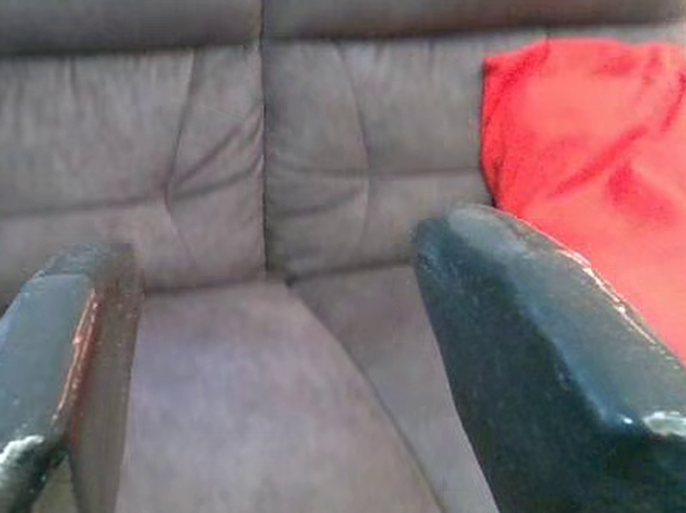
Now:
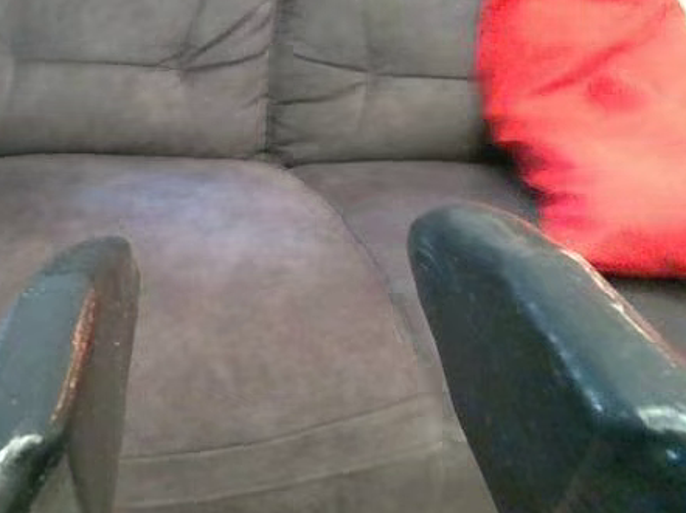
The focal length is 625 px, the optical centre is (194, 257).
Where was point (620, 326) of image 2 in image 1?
on the gripper
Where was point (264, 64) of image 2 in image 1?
[256, 180]
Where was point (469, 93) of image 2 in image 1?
[478, 192]
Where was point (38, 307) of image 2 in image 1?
on the gripper
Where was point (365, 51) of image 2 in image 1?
[363, 155]
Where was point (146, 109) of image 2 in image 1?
[135, 250]
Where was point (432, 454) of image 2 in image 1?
out of view
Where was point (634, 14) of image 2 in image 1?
[647, 91]
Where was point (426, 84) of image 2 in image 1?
[430, 181]
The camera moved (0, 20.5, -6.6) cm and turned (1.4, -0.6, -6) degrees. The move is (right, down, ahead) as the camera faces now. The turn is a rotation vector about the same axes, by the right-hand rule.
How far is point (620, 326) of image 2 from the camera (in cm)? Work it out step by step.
Same point in image 1: it moves with the camera, so can't triangulate
Estimated depth: about 6.1 cm
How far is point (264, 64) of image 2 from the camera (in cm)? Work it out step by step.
Same point in image 1: (256, 180)
Lens distortion: small
Without the rotation = (256, 180) rotated by (-1.4, 0.6, 6) degrees = (269, 203)
Disparity in y = 203 - 64 = 139 px
Pixels from centre = 203 - 257 = -54 px
Depth = (focal length * move down - pixels from centre * move ahead) / disparity = (625 * 20.5 - (-54) * (-6.6)) / 139 = (12812.5 - 356.4) / 139 = 12456.1 / 139 = 89.6 cm
